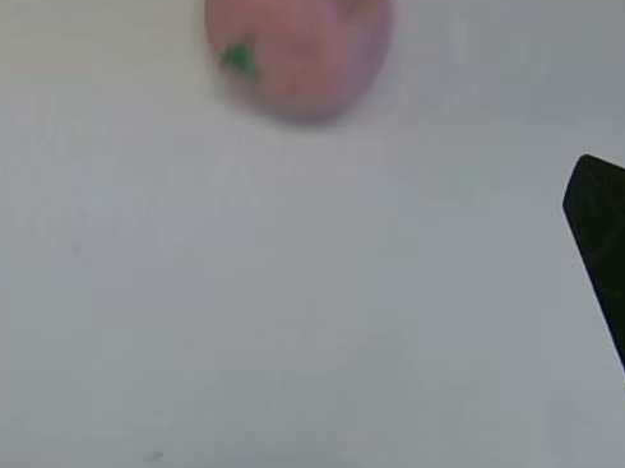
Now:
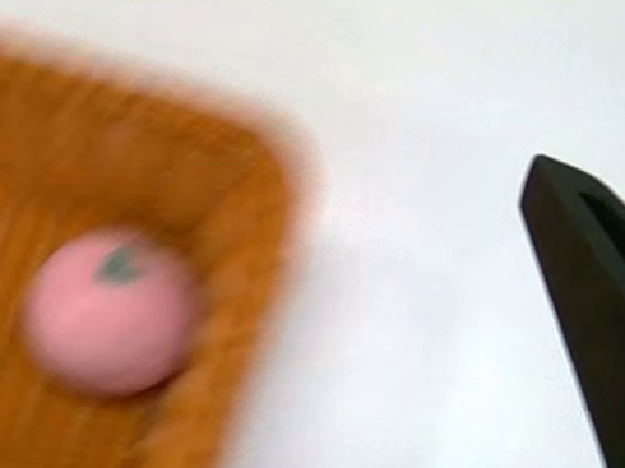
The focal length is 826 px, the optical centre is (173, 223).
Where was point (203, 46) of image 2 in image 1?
out of view
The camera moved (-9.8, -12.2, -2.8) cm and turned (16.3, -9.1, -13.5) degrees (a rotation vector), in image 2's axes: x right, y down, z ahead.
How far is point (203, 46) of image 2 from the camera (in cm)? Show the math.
Same point in image 1: out of view, so can't triangulate
Depth by eye ≈ 42.4 cm
